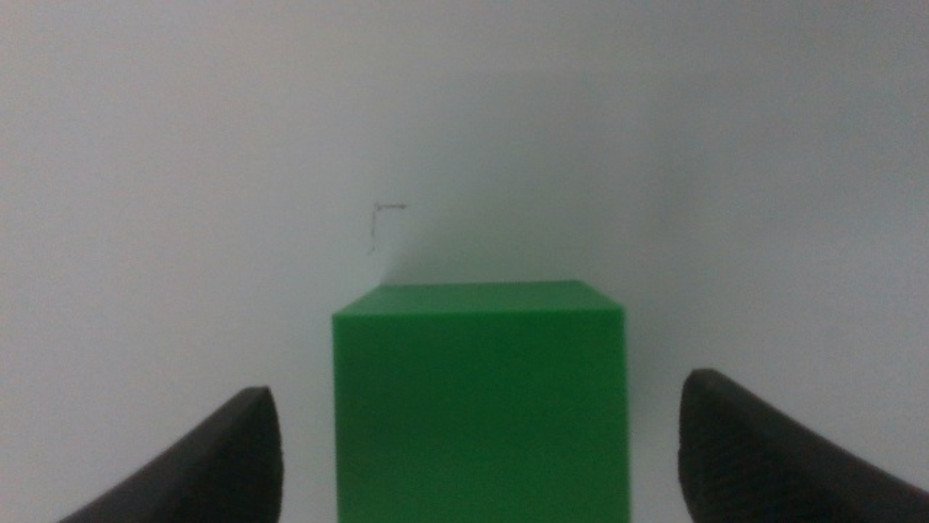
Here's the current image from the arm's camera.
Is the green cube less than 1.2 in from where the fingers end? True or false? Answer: True
